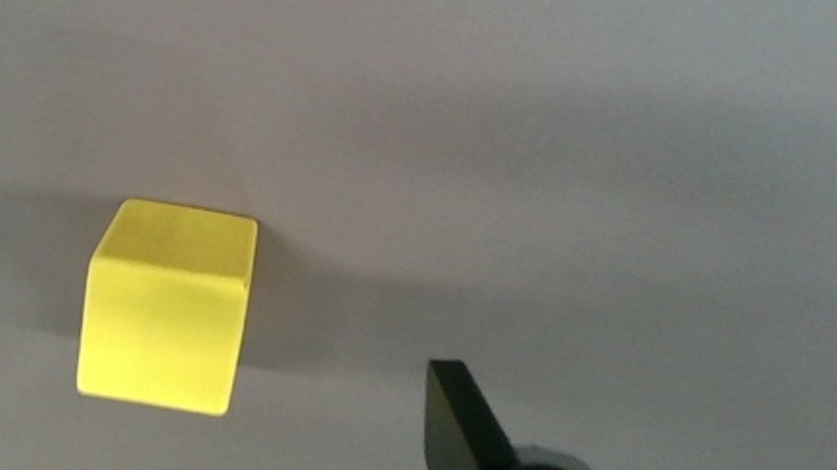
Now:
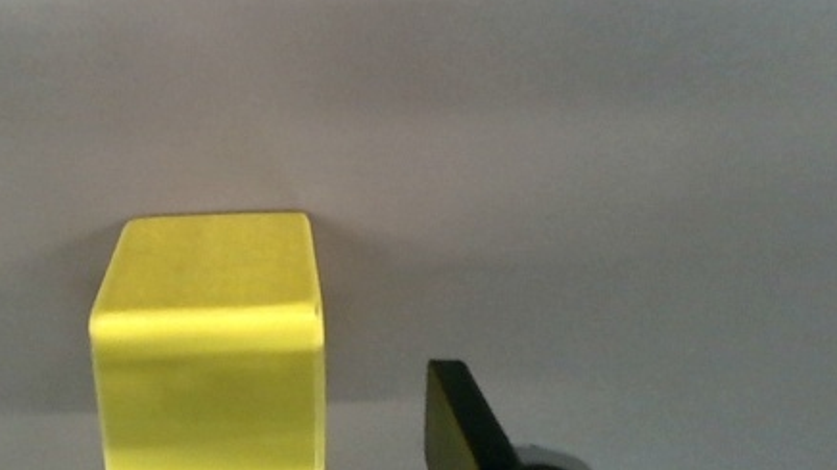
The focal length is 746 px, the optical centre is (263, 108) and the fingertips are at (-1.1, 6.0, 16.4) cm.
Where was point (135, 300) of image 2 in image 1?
[125, 253]
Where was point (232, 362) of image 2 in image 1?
[182, 308]
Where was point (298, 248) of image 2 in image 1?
[244, 242]
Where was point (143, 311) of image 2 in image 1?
[129, 261]
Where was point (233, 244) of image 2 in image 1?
[198, 230]
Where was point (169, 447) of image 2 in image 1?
[126, 360]
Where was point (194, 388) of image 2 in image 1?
[153, 321]
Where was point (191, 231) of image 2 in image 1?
[171, 215]
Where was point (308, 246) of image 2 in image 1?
[251, 243]
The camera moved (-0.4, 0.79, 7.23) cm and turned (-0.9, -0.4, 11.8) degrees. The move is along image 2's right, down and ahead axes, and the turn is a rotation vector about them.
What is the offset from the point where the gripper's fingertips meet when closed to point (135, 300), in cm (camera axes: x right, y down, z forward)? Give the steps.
In image 1: (125, 253)
Lens distortion: small
Corrected for the turn = (125, 253) rotated by (0.9, 0.4, -11.8) degrees = (162, 265)
Shift in y = 265 - 300 = -35 px
Pixels from centre = 265 - 108 = 157 px
Depth = (focal length * move down - pixels from centre * move ahead) / shift = (746 * 0.79 - 157 * 7.23) / (-35) = (589.34 - 1135.11) / (-35) = -545.77 / (-35) = 15.6 cm
Right of the camera = (x - centre x) * depth / focal length = (135 - 263) * 15.6 / 746 = -2.7 cm
Down from the camera = (y - centre y) * depth / focal length = (300 - 108) * 15.6 / 746 = 4.0 cm
Offset = (right, down, depth) - fingertips = (-2.7, 4.0, 15.6) - (-1.1, 6.0, 16.4) = (-1.6, -2.0, -0.8) cm
Is that point where the fingertips would close? no
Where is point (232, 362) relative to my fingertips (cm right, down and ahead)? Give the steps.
In image 1: (182, 308)
Lens distortion: small
Corrected for the turn = (182, 308) rotated by (0.9, 0.4, -11.8) degrees = (229, 307)
Shift in y = 307 - 362 = -55 px
Pixels from centre = 307 - 108 = 199 px
Depth = (focal length * move down - pixels from centre * move ahead) / shift = (746 * 0.79 - 199 * 7.23) / (-55) = (589.34 - 1438.77) / (-55) = -849.43 / (-55) = 15.4 cm
Right of the camera = (x - centre x) * depth / focal length = (232 - 263) * 15.4 / 746 = -0.6 cm
Down from the camera = (y - centre y) * depth / focal length = (362 - 108) * 15.4 / 746 = 5.2 cm
Offset = (right, down, depth) - fingertips = (-0.6, 5.2, 15.4) - (-1.1, 6.0, 16.4) = (0.5, -0.8, -1.0) cm
Is that point where the fingertips would close? yes
